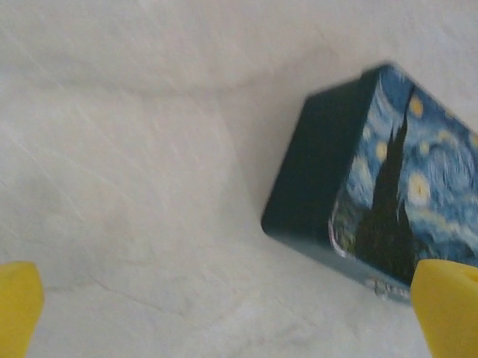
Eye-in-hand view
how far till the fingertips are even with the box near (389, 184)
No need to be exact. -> About 124 mm
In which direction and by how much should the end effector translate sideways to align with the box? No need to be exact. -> Right: 102 mm
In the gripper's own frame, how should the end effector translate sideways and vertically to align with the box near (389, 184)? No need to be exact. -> Right: 102 mm, down: 51 mm
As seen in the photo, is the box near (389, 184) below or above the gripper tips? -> Above
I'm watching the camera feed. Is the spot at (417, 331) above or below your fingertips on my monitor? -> Below
